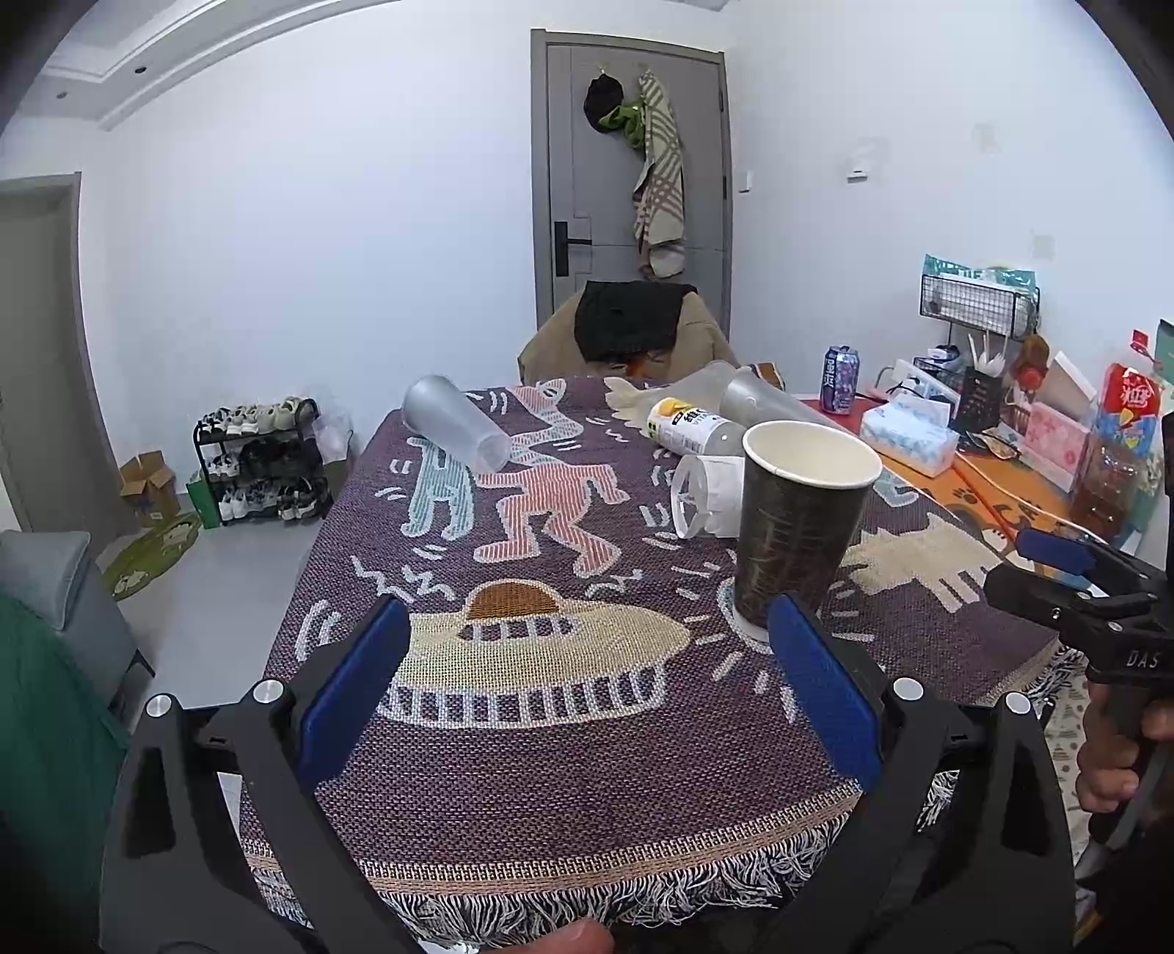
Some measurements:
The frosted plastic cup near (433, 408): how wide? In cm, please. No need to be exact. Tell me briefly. Best guess: 7 cm.
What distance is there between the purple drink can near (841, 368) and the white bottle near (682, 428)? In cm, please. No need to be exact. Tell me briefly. That's roughly 37 cm.
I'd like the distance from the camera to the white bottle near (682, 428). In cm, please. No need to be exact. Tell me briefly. It's about 51 cm away.
